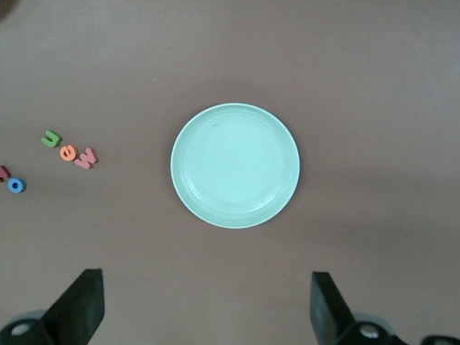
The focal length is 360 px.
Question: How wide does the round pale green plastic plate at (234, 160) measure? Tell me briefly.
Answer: 19.8 centimeters, roughly.

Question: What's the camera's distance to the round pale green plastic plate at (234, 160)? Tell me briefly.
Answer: Around 56.5 centimeters.

